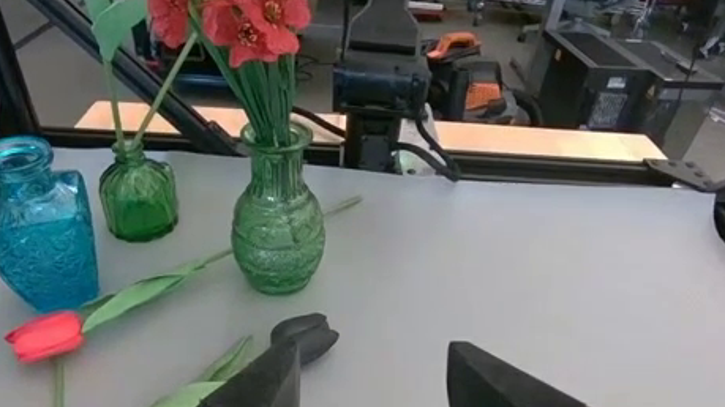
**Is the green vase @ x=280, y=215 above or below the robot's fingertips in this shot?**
The green vase @ x=280, y=215 appears above the robot's fingertips in the shot.

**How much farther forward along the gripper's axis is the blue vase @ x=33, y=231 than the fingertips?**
0.223 m.

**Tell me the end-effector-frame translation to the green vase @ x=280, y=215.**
Move 0.048 m left, 0.038 m down and 0.277 m forward.

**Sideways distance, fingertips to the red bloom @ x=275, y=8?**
Just about 0.037 m left.

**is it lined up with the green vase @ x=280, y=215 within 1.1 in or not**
no

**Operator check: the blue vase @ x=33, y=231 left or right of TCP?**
From what I can see, left.

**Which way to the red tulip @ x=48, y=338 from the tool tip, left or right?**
Going by the photo, left.

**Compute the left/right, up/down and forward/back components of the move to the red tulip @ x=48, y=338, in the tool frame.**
Measured from the fingertips in the end effector's frame, the red tulip @ x=48, y=338 lies 0.198 m left, 0.104 m down and 0.204 m forward.

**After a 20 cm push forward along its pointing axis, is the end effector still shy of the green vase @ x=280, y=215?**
yes

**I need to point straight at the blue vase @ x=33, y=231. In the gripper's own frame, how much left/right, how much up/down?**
The alignment correction needed for the blue vase @ x=33, y=231 in the gripper's own frame is 0.204 m left and 0.035 m down.

